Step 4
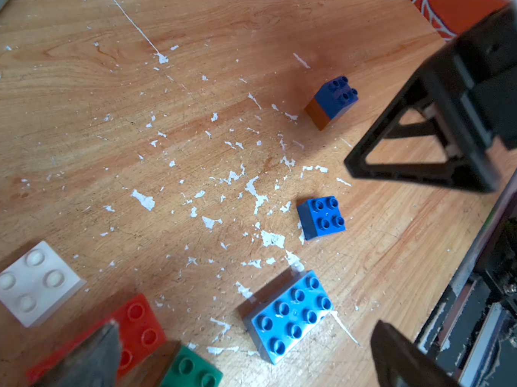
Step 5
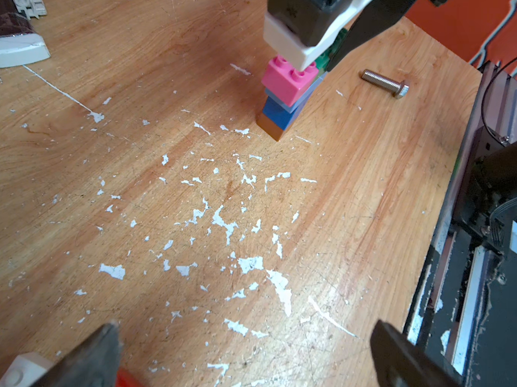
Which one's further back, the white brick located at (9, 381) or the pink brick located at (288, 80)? The pink brick.
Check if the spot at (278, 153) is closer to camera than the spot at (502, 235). yes
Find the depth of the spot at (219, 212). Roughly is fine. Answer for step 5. The depth is 24 cm.
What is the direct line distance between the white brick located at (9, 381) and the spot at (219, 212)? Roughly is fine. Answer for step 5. roughly 17 cm
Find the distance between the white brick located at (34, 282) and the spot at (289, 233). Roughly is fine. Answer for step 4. roughly 18 cm
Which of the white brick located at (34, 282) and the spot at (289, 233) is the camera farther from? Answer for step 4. The spot at (289, 233), by depth.
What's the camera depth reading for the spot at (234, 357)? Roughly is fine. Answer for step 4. I'd say 18 cm.
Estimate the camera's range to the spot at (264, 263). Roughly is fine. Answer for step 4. 22 cm or so.
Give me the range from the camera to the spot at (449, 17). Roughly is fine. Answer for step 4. That's 56 cm.
